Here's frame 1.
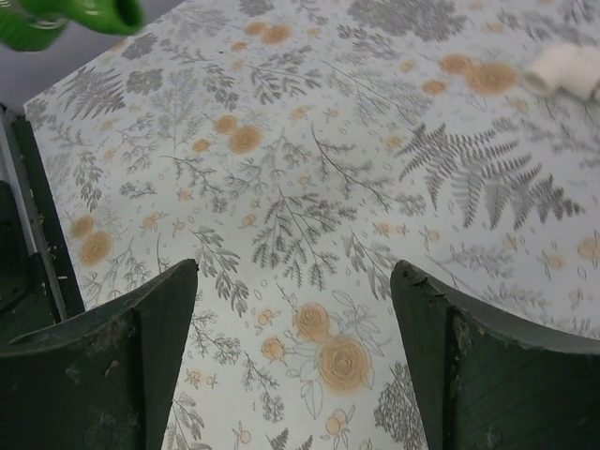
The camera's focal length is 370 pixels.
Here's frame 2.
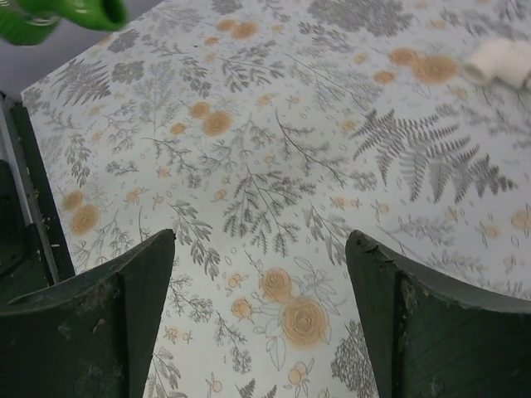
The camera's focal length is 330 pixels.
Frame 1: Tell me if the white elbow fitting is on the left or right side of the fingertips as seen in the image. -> right
